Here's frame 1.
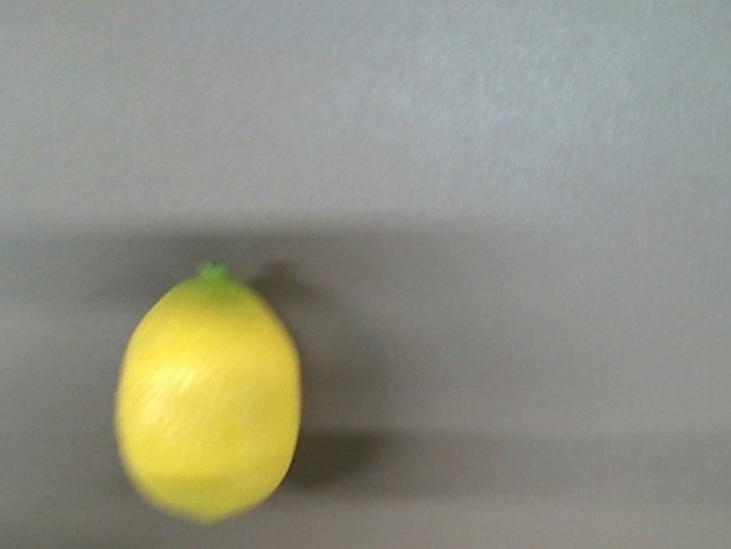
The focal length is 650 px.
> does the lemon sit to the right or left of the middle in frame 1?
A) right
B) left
B) left
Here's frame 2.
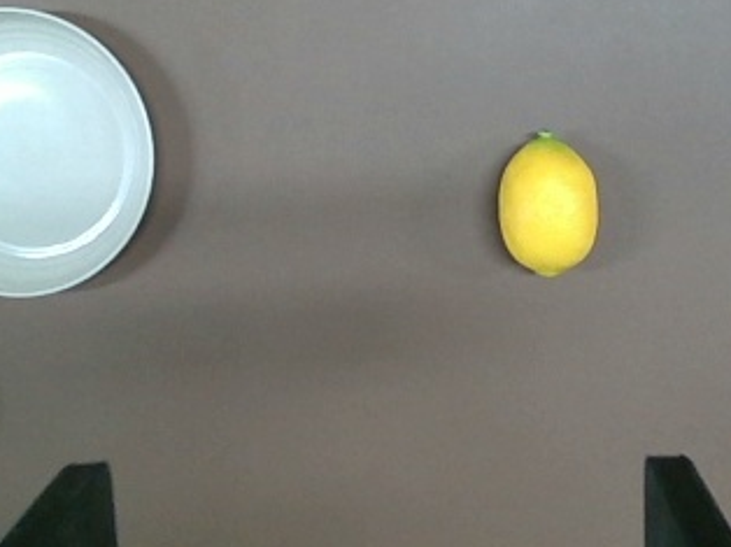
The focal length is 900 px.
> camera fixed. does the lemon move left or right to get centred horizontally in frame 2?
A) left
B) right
A) left
